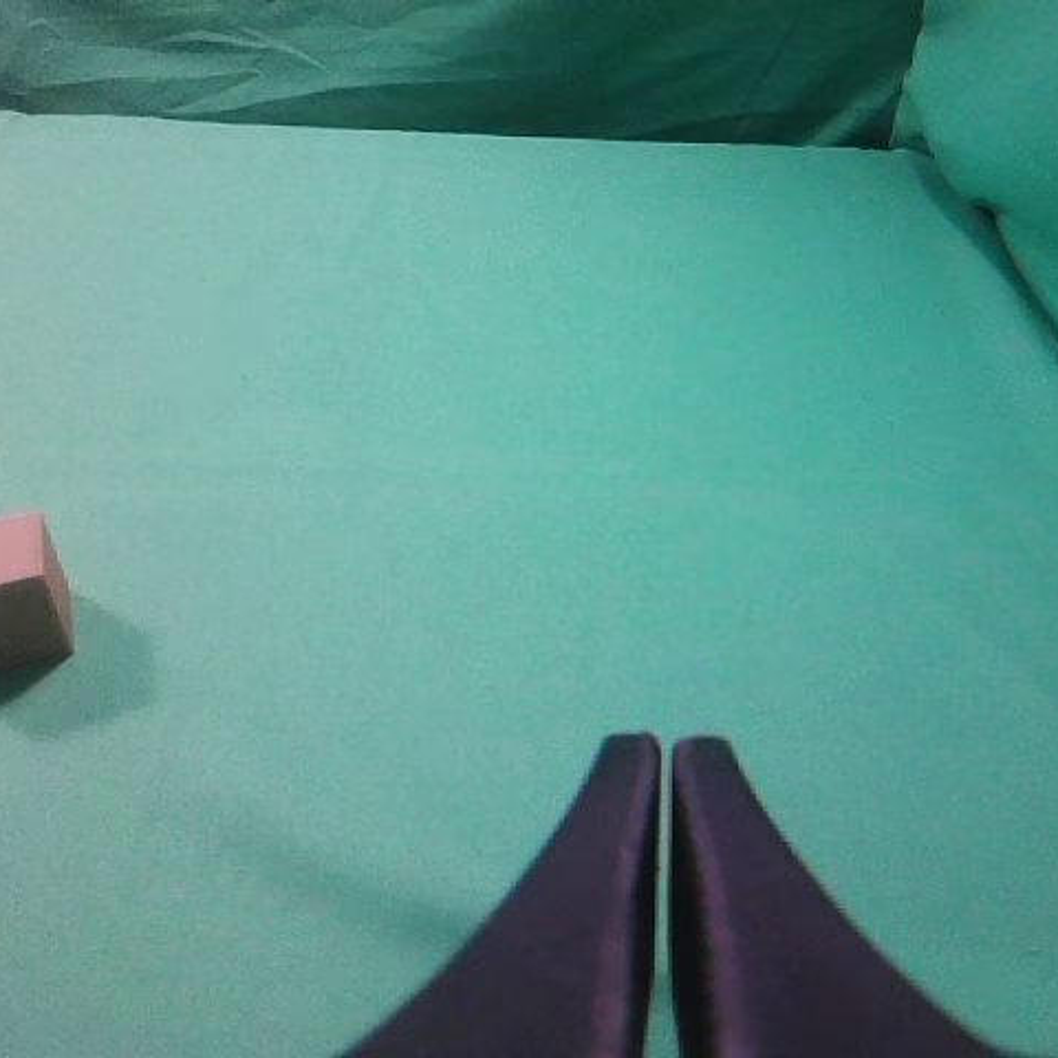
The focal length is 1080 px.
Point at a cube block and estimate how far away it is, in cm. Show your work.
Pixel: (12, 585)
Endpoints: (15, 516), (15, 666)
Apparent size = 666 - 516 = 150 px
Physical size ≈ 4.2 cm
Depth = focal length * physical size / apparent size = 1080 * 4.2 / 150 = 30.2 cm
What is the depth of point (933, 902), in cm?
26.0
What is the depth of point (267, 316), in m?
0.46
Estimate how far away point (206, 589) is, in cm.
33.0
